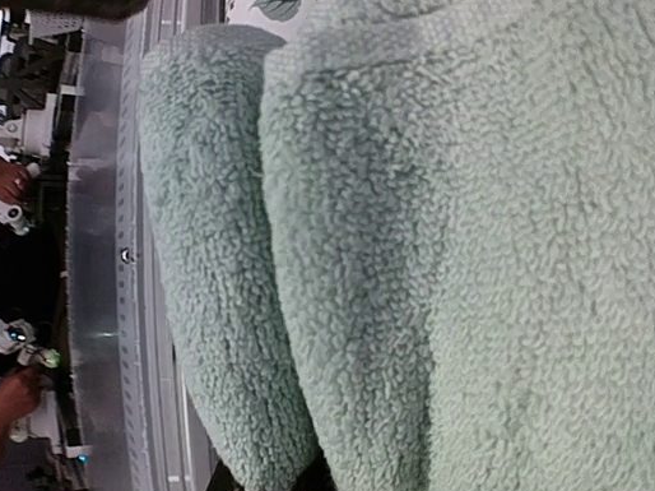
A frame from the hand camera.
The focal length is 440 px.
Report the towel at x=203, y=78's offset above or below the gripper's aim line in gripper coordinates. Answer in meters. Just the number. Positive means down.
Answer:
-0.082
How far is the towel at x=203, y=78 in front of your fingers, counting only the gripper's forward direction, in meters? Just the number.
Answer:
0.020
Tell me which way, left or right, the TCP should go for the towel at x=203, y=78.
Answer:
left
